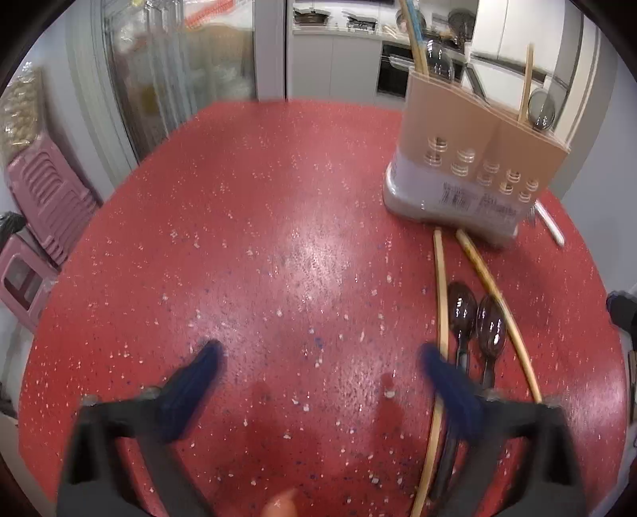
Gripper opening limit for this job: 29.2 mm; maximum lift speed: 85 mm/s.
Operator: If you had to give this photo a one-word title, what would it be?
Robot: Tabletop
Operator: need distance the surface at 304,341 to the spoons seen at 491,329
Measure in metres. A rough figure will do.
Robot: Approx. 0.14 meters.
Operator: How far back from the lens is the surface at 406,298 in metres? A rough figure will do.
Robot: Approx. 0.20 meters.
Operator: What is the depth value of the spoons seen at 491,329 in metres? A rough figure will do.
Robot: Approx. 0.15 meters.
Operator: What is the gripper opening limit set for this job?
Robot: The gripper opening limit is 29.2 mm.
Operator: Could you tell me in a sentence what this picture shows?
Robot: A wide-angle view from above a speckled red table shows dark gripper jaws in the foreground, with spoons, chopsticks and a pinkish utensil holder on the right side of the table.
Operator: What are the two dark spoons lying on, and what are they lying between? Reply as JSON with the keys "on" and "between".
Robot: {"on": "red speckled table", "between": "two chopsticks"}
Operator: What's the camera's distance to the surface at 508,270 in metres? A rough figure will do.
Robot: Approx. 0.23 meters.
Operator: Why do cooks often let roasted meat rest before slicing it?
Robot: Resting helps the meat hold on to more of its juices when it is cut.
